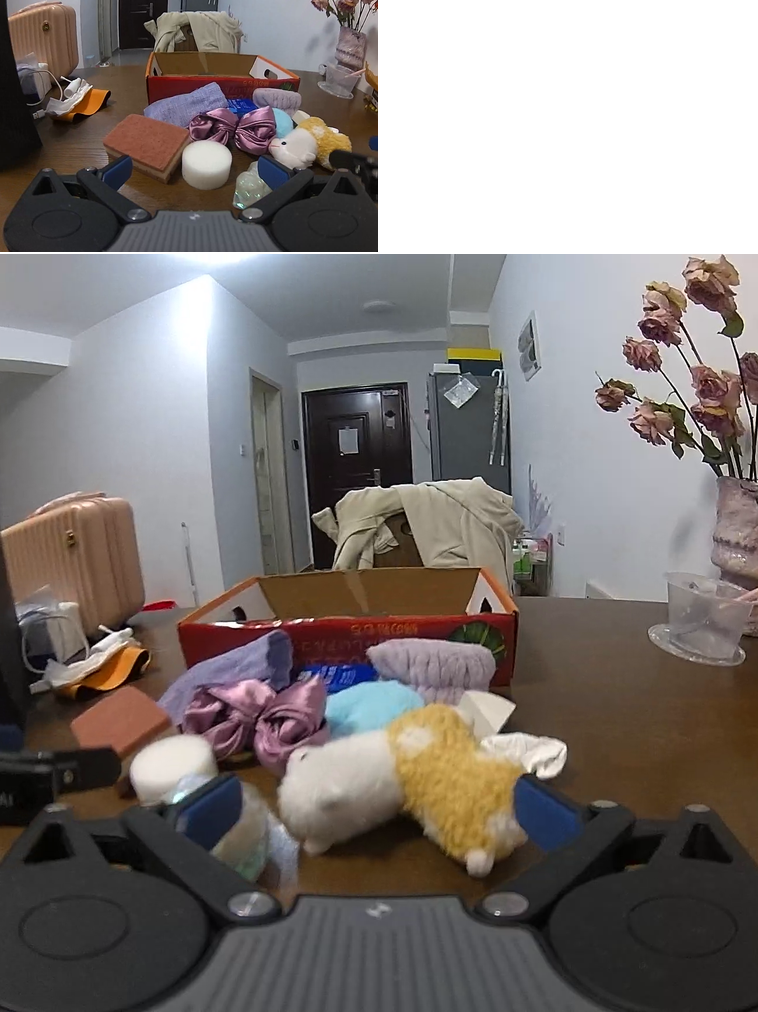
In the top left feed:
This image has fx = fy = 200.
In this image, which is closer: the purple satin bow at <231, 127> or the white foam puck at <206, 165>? The white foam puck.
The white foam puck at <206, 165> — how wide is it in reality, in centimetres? 6 cm.
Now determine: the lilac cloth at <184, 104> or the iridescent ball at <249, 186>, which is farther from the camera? The lilac cloth.
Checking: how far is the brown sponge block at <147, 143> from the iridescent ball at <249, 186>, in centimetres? 13 cm.
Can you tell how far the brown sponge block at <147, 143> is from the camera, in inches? 9 in.
